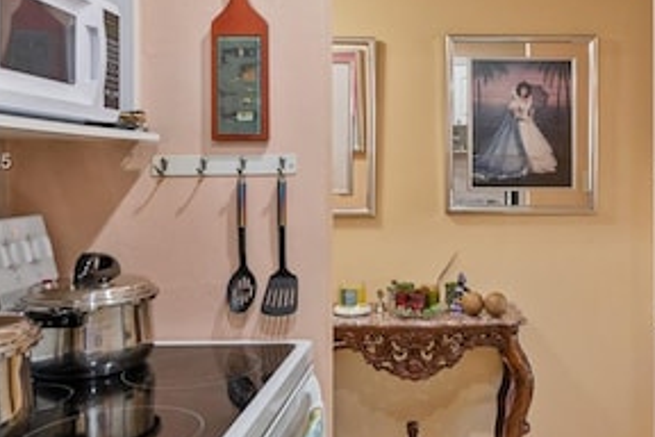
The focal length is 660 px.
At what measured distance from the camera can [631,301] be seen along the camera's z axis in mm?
2839

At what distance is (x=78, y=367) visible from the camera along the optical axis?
4.67 ft

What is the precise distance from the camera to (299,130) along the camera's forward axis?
165 cm

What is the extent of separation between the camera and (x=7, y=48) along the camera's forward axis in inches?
45.5

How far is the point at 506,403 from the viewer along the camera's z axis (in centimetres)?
285

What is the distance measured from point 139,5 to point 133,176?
1.36 ft

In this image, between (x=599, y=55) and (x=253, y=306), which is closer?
(x=253, y=306)

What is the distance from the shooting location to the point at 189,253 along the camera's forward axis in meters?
1.71

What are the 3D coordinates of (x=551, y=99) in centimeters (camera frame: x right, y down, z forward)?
(102, -54, 282)

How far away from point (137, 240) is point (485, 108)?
5.65 feet

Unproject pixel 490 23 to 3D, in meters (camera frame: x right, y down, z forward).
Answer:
(0.74, -0.89, 2.86)

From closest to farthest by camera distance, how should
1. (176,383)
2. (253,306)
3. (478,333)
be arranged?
(176,383)
(253,306)
(478,333)

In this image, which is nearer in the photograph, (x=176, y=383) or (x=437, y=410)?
(x=176, y=383)

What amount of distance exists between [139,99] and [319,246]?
0.56 m

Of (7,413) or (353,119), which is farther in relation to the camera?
(353,119)

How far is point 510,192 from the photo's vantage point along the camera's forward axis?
9.45 ft

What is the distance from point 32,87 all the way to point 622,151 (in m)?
2.42

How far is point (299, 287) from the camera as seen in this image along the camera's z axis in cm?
167

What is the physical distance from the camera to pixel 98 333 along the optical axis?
4.64 ft

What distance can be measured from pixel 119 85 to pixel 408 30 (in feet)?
5.39

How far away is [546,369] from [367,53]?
5.41ft

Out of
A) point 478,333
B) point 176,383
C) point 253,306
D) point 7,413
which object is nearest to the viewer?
point 7,413

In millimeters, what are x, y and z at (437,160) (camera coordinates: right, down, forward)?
(512, -268, 2948)
